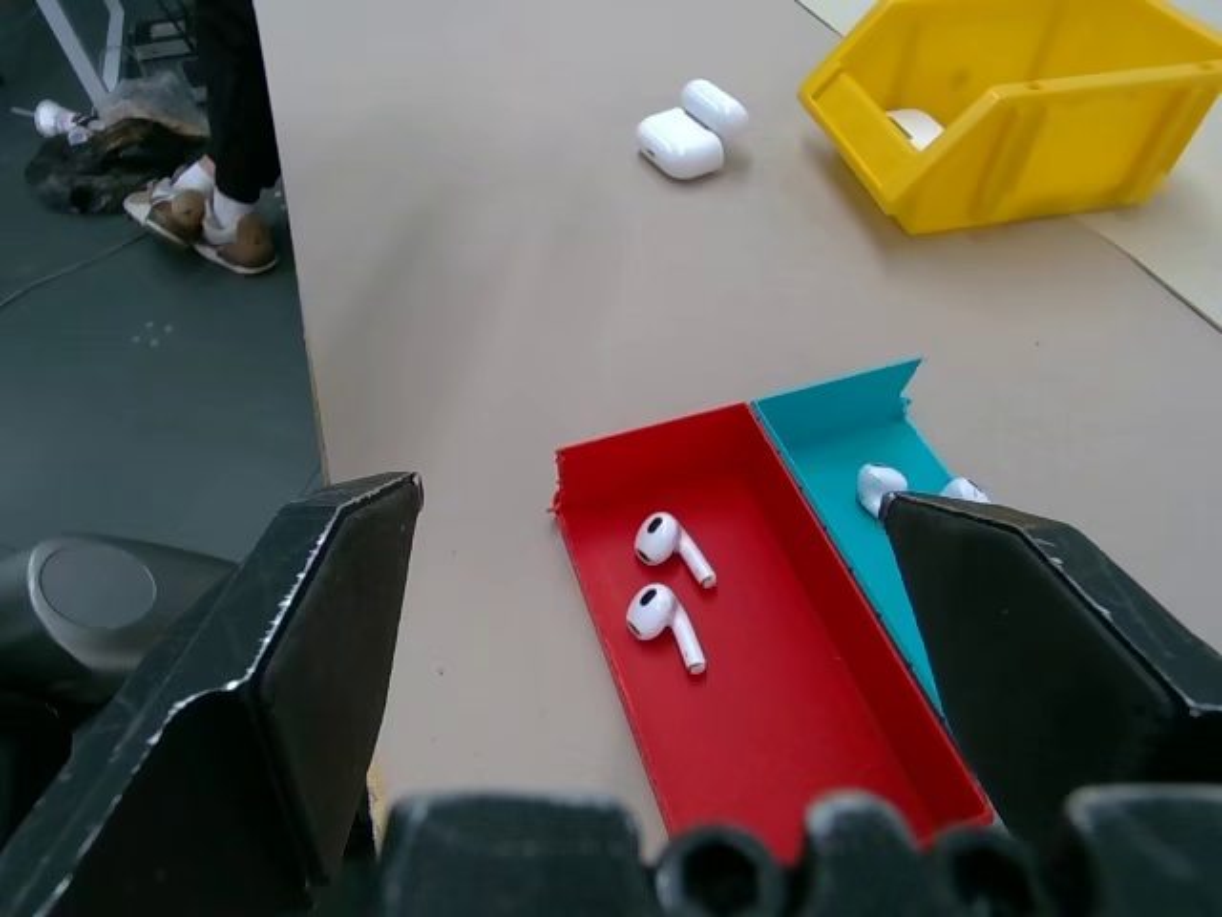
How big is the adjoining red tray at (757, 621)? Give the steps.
Actual span ≈ 12.6 cm
Edge pixels: (685, 419), (820, 795)
Apparent span = √((820 − 685)² + (795 − 419)²) = 400 px
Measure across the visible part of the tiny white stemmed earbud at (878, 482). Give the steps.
Actual span ≈ 1.7 cm
Edge pixels: (859, 502), (893, 468)
Apparent span = √((893 − 859)² + (502 − 468)²) = 48 px
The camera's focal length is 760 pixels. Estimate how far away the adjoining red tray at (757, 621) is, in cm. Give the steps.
Distance from the camera = focal length × actual span / apparent span = 760 × 12.6 / 400 = 23.9 cm
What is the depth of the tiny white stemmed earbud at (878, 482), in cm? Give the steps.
Distance from the camera = focal length × actual span / apparent span = 760 × 1.7 / 48 = 26.9 cm
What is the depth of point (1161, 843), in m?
0.049
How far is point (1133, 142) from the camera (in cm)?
36.0
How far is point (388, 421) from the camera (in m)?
0.306
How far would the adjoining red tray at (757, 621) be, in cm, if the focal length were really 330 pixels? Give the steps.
Distance from the camera = focal length × actual span / apparent span = 330 × 12.6 / 400 = 10.4 cm
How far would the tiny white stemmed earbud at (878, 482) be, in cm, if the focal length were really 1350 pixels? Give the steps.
Distance from the camera = focal length × actual span / apparent span = 1350 × 1.7 / 48 = 47.8 cm
